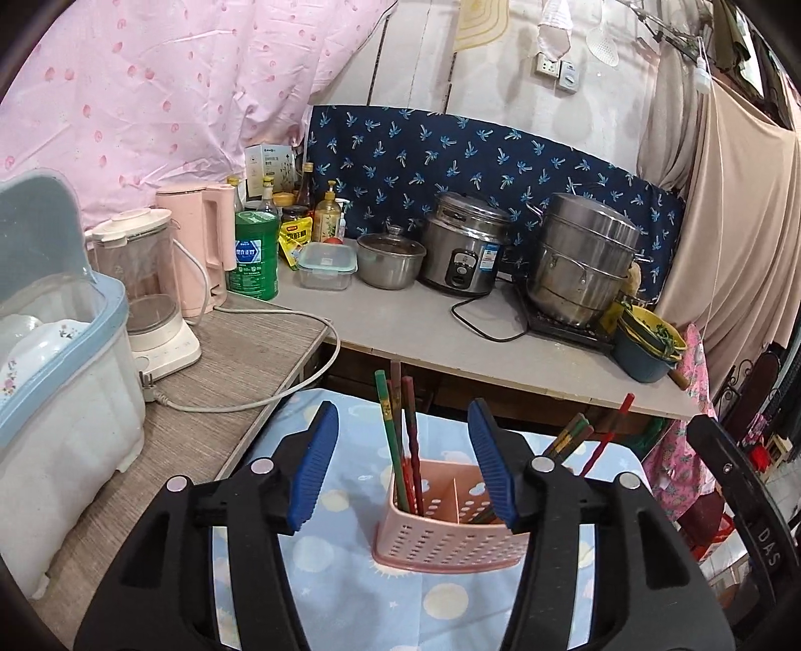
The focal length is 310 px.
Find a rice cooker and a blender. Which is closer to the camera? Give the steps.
Rice cooker: at (465, 236), depth: about 75.5 cm
Blender: at (159, 331), depth: about 36.1 cm
Depths: 36.1 < 75.5
Closer: blender
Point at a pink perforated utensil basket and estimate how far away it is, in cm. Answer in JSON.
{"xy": [435, 543], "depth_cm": 22.7}
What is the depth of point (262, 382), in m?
0.403
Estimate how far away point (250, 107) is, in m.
0.619
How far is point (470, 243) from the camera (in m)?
0.761
